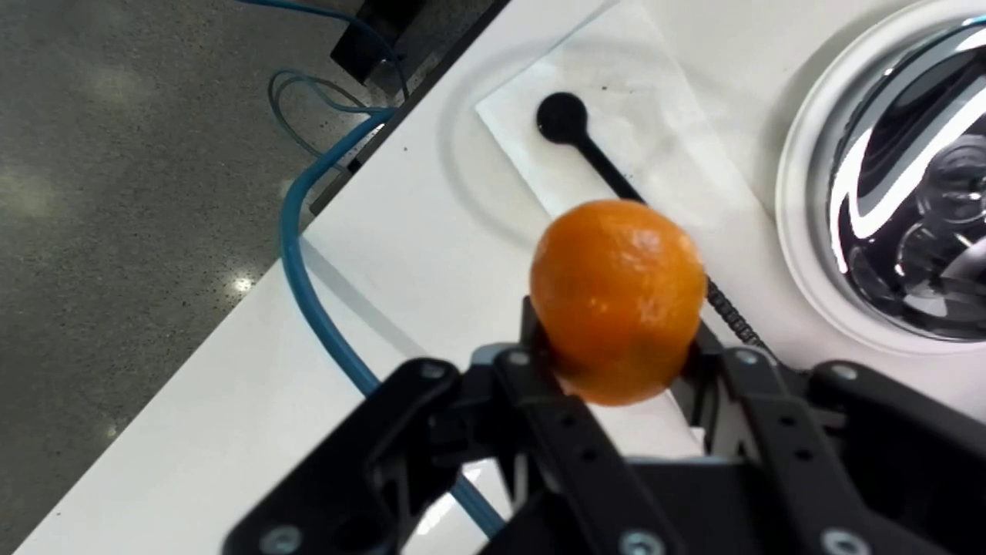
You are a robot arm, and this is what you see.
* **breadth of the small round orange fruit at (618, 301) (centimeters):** 4.4
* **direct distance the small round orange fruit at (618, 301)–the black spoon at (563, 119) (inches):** 5.0
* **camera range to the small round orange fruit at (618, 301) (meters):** 0.137
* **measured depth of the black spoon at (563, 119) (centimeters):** 24.1
